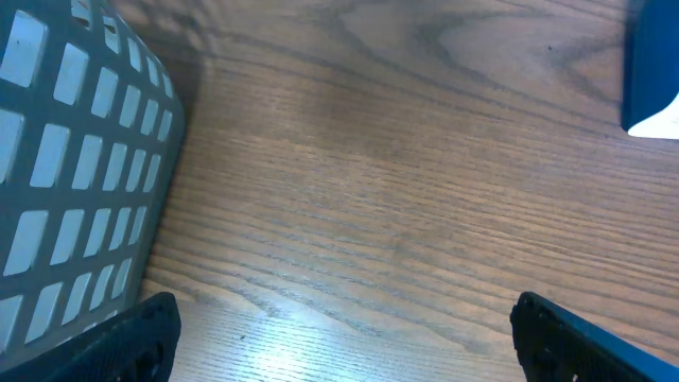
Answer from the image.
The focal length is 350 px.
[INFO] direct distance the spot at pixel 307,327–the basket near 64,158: 8 inches.
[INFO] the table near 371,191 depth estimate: 11 inches.
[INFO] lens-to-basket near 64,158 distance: 6 inches.
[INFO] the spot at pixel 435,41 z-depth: 11 inches.
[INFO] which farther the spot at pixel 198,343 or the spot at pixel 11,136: The spot at pixel 198,343.
